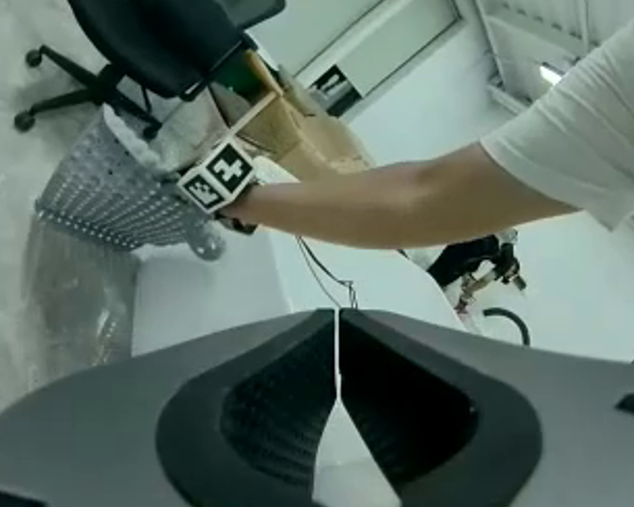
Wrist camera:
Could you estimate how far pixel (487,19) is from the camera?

The estimated depth of pixel (487,19) from the camera is 8.5 feet.

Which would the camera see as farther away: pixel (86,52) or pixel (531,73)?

Depth comparison of pixel (86,52) and pixel (531,73): the farther is pixel (531,73).

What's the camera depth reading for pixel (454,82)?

Pixel (454,82) has a depth from the camera of 11.1 feet.

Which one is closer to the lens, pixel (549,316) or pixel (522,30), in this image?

In the comparison between pixel (549,316) and pixel (522,30), the closer to the camera is pixel (522,30).

